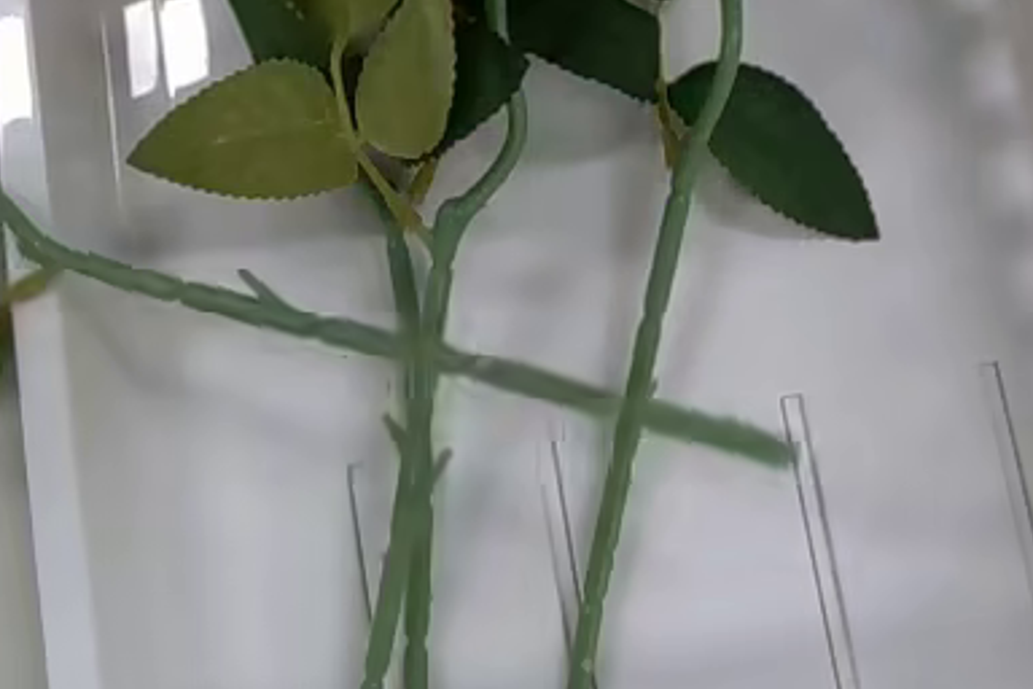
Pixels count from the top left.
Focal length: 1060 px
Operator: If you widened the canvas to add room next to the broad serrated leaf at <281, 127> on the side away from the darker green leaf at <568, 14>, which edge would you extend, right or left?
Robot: Left
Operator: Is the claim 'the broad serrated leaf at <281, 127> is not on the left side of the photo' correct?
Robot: No
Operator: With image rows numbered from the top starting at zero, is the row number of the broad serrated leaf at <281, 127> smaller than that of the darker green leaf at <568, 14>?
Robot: No
